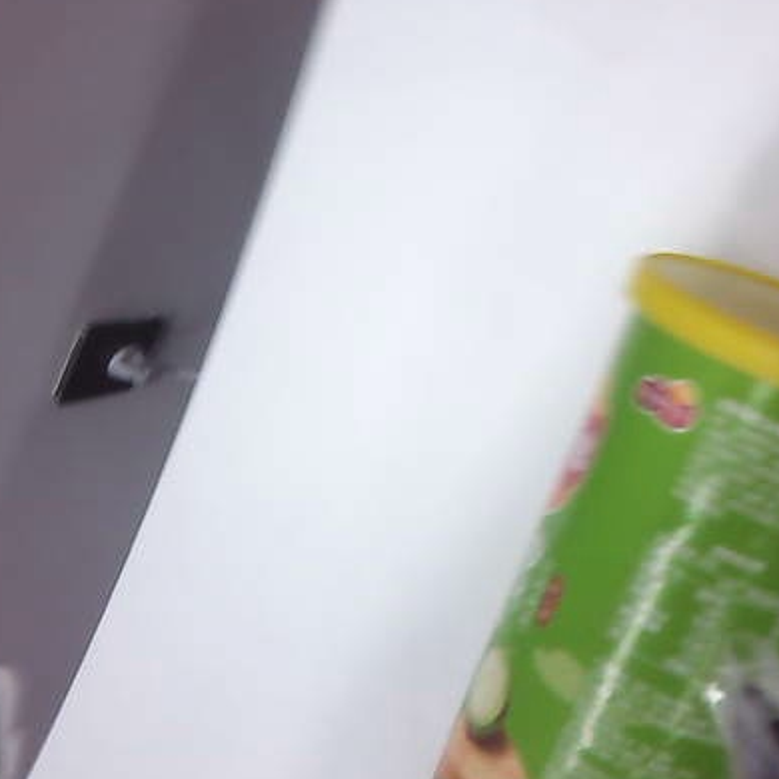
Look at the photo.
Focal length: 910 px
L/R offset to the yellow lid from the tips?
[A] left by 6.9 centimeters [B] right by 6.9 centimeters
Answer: B
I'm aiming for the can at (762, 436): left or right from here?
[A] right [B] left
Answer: A
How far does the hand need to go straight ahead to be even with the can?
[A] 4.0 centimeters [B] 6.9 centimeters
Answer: B
